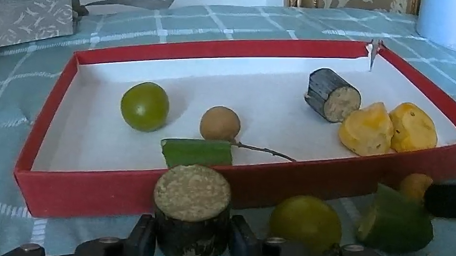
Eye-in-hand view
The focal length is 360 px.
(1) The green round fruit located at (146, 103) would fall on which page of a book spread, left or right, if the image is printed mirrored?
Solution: Right.
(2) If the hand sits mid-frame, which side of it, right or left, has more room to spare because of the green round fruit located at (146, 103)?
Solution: Right.
